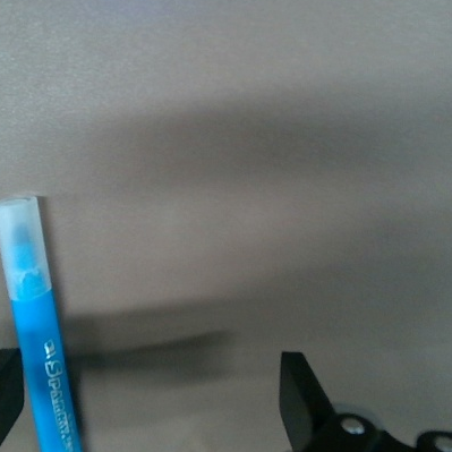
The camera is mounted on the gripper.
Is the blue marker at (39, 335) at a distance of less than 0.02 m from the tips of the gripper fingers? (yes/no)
no
